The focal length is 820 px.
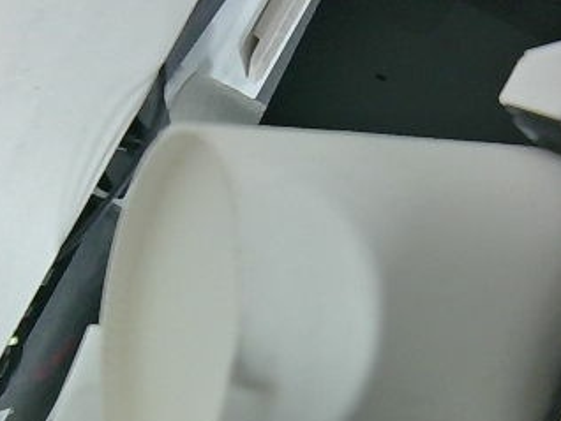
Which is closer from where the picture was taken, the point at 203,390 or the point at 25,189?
the point at 203,390

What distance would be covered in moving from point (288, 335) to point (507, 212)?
0.032 metres

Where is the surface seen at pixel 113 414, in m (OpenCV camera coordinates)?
(-0.024, 0.029, 0.115)

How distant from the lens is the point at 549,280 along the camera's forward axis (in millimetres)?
99

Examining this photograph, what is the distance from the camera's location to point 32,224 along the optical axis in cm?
40.4

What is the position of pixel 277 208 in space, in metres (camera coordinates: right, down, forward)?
(0.000, 0.000, 0.096)

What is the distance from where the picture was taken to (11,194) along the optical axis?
363 millimetres

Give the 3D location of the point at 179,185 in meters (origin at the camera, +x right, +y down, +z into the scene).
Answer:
(-0.014, -0.003, 0.110)

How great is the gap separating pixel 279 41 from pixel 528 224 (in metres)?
0.976

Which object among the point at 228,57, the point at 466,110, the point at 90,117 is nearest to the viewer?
the point at 90,117

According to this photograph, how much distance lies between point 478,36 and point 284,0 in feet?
1.265

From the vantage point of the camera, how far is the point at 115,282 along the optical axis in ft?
0.394

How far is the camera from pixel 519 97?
0.416 feet

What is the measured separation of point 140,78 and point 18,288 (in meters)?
0.128

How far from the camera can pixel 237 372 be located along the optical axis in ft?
0.291

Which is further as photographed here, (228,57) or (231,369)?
(228,57)

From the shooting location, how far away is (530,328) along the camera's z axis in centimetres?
9.8

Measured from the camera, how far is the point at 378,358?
0.091 metres

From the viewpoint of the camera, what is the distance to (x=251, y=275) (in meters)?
0.092

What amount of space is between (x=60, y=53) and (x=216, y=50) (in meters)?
0.526

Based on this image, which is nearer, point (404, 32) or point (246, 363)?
point (246, 363)

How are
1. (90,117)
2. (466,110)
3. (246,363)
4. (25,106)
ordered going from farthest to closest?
1. (466,110)
2. (90,117)
3. (25,106)
4. (246,363)

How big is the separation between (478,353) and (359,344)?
15 mm
